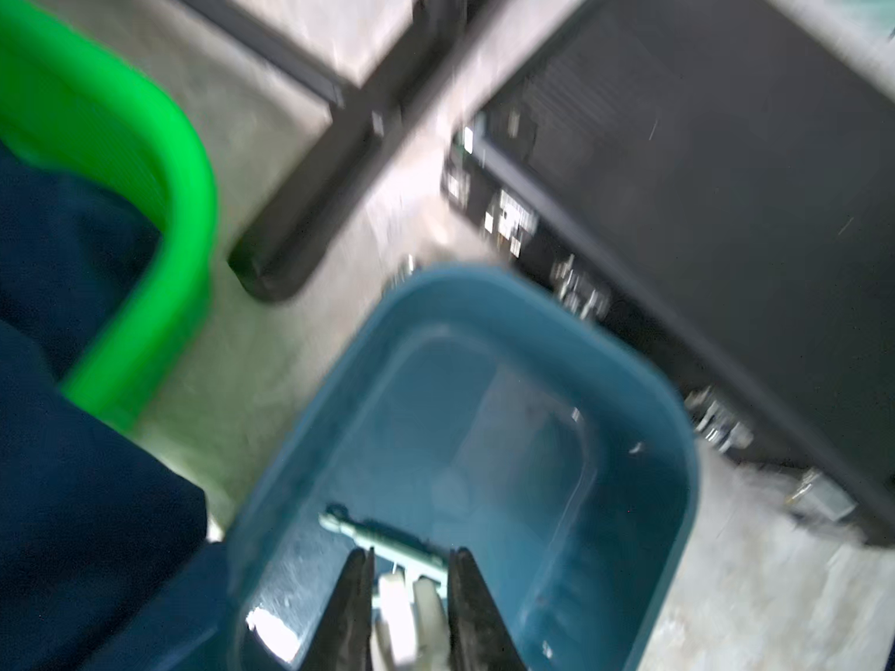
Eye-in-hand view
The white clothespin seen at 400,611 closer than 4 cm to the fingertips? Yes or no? Yes.
